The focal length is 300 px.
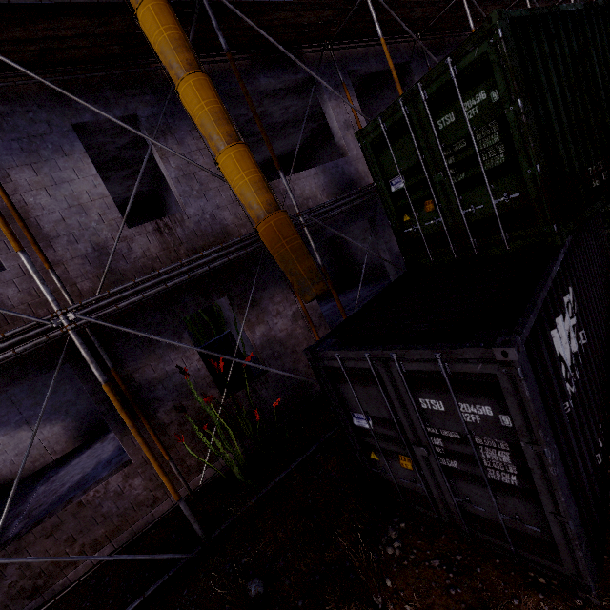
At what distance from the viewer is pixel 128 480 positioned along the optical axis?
5.71m

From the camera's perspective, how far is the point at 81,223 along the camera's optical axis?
5535 mm

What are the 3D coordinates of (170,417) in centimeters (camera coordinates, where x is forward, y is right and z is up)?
(611, -270, -226)

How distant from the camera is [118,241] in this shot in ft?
19.0

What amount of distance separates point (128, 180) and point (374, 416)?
11.0 m

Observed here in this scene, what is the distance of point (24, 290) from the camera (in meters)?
5.12

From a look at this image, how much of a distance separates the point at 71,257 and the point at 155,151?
8.75ft

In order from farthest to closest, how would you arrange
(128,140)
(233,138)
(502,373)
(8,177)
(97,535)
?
(128,140) → (97,535) → (8,177) → (233,138) → (502,373)

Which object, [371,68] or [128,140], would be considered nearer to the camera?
[128,140]

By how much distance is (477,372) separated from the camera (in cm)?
250

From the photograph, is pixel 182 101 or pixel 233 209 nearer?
pixel 182 101

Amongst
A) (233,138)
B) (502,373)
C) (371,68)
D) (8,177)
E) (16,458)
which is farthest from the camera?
(16,458)

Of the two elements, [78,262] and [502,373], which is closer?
[502,373]

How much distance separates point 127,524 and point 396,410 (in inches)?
225

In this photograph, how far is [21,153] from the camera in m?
5.17

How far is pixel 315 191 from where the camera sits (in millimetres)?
8008

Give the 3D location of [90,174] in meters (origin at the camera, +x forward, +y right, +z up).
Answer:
(5.63, -3.97, 2.40)

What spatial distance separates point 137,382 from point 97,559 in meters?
2.66

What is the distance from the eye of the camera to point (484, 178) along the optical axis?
399cm

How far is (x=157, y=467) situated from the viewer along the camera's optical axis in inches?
173

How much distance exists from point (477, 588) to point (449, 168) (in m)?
4.99

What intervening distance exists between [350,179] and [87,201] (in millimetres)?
6269

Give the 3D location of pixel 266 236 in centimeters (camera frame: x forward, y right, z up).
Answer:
(386, -49, 86)
